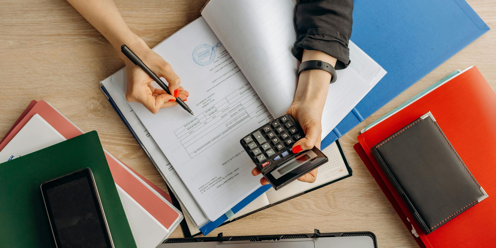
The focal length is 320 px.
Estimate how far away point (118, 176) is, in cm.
48.4
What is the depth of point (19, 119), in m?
0.498
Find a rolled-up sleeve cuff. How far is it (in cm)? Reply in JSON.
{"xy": [324, 45], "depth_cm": 50.6}
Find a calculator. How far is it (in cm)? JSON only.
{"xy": [281, 152], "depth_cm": 46.7}
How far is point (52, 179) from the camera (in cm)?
45.2
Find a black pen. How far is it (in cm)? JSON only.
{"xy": [151, 74], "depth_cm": 47.3}
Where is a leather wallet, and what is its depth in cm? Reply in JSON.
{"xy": [428, 173], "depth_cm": 49.2}
